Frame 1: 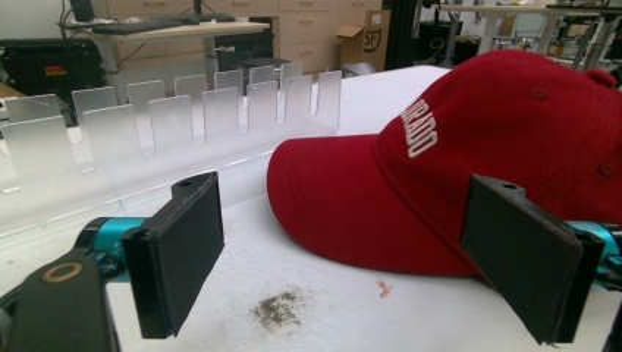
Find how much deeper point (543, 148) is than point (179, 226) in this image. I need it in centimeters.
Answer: about 8.1cm
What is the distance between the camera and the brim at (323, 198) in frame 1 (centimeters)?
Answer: about 19.1cm
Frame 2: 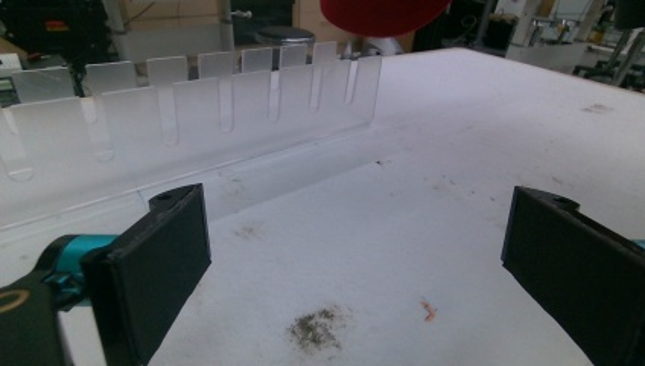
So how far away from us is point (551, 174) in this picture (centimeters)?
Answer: about 27.6cm
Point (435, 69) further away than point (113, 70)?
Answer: yes
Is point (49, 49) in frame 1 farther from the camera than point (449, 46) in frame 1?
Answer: no
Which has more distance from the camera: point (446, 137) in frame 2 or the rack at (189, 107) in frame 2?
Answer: point (446, 137) in frame 2
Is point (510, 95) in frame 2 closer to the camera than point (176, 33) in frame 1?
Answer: yes
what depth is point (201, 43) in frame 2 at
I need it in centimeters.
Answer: about 183.9cm
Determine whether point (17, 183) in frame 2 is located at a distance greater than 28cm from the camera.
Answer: no
